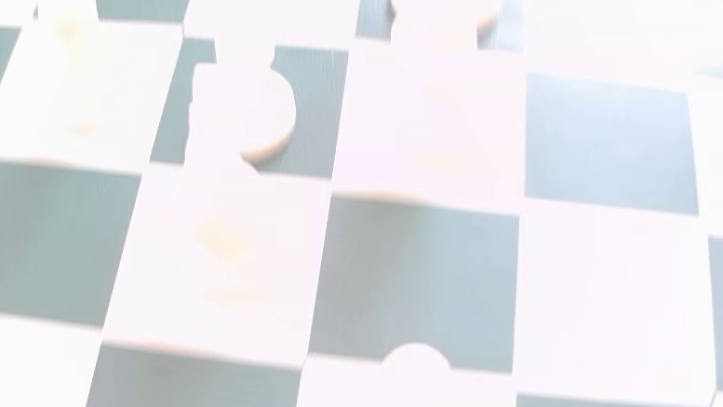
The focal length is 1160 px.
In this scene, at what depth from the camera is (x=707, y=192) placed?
0.22m

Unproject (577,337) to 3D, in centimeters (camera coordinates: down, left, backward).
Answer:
(2.4, -3.8, -19.9)

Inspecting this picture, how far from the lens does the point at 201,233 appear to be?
19.3 cm

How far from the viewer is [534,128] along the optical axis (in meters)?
0.23

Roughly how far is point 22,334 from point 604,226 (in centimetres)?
10.9

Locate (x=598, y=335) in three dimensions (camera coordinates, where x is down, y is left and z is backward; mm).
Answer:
(23, -42, -199)

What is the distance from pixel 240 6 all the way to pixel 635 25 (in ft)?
0.28

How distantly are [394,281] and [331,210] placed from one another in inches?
0.75

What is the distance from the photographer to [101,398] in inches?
7.41

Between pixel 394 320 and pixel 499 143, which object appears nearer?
pixel 394 320

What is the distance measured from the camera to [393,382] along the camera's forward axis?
0.19 meters

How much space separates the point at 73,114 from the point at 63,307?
0.147 ft

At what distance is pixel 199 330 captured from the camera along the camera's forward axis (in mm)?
197

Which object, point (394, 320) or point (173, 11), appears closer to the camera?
point (394, 320)

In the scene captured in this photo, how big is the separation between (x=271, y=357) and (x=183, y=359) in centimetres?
1.5

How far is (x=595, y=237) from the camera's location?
0.694ft

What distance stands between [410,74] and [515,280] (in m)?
0.05

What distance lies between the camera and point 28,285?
0.20 m

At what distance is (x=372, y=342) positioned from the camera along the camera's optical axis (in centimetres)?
19.7

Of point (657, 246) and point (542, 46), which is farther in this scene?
point (542, 46)

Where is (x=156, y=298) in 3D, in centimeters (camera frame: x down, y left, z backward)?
(1.7, 3.6, -20.0)
